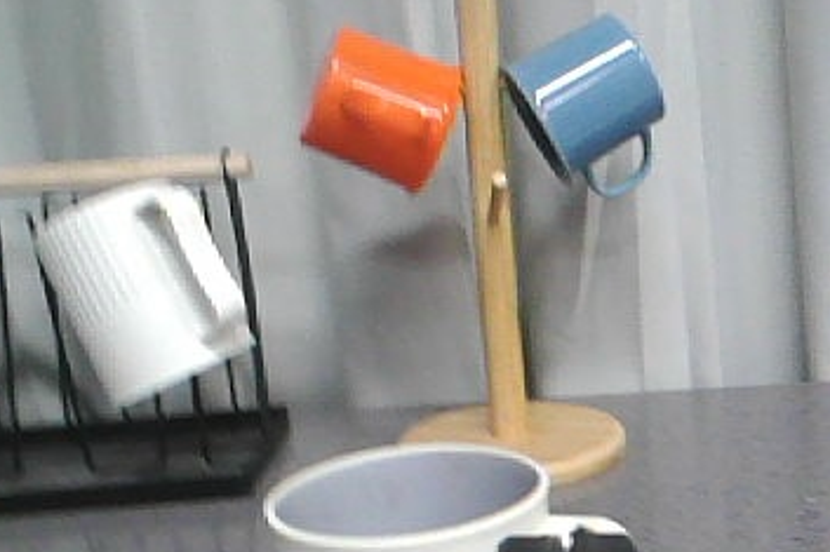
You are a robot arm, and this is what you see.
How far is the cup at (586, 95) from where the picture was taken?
60.3 centimeters
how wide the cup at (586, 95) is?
7.1 centimeters
